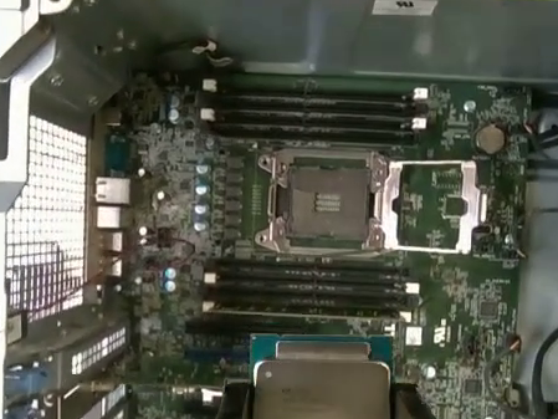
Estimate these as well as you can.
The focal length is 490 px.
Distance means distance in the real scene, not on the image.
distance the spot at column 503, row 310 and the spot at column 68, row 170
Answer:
12.4 inches
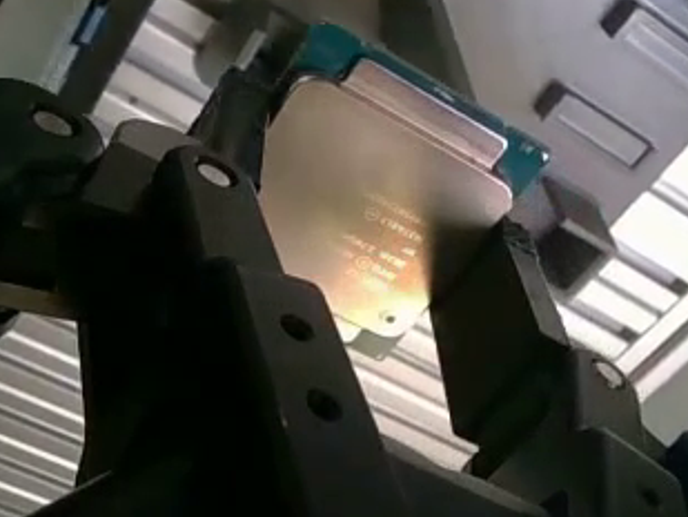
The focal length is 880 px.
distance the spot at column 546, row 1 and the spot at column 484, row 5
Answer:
1.1 inches
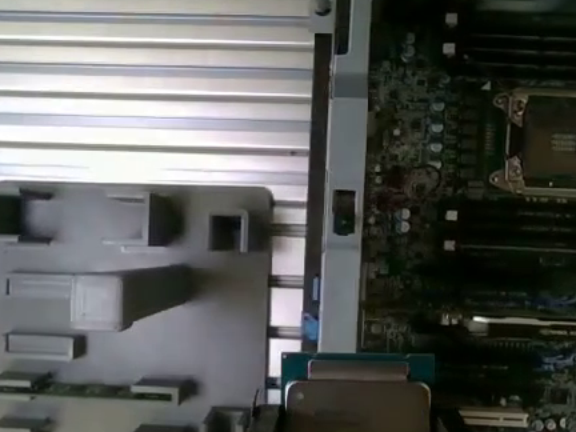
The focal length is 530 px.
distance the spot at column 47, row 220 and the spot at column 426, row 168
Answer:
11.4 inches
